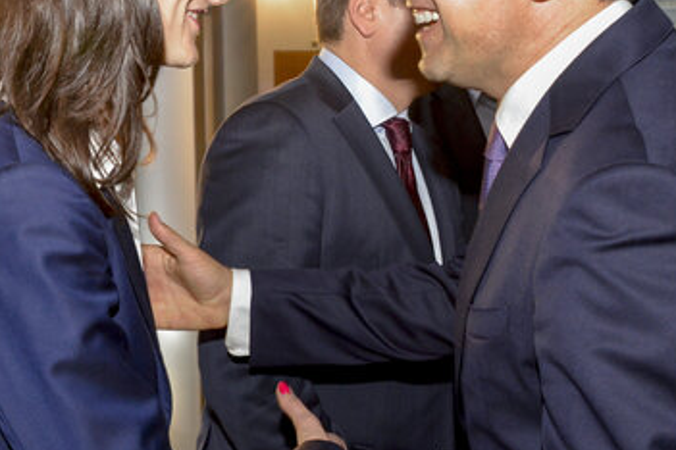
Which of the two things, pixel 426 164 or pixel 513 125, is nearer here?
pixel 513 125

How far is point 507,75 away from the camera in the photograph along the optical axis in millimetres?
1547

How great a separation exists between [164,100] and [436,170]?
355 cm

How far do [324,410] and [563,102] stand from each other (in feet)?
4.07

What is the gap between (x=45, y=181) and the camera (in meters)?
1.27

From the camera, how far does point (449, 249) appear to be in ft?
9.06

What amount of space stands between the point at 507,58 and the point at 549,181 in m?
0.26

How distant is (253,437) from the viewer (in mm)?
2414

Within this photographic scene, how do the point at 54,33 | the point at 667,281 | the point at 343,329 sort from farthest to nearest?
the point at 343,329, the point at 54,33, the point at 667,281

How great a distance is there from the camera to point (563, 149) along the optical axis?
135 centimetres

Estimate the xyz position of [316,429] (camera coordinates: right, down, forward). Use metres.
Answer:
(-0.03, 0.32, 1.81)

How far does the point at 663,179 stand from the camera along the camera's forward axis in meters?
1.21

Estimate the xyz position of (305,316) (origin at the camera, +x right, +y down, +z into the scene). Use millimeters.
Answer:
(-64, 180, 2305)

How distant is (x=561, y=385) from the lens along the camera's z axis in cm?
122

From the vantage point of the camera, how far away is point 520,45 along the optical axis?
1516 mm

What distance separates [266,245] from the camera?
248cm

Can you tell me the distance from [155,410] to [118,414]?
5 centimetres

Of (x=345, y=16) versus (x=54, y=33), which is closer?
(x=54, y=33)

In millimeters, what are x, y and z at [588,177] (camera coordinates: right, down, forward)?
(267, -50, 1237)

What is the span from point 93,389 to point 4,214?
21cm

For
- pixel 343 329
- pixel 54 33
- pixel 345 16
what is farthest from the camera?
pixel 345 16

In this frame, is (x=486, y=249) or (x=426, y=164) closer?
(x=486, y=249)

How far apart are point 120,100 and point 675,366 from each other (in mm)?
738
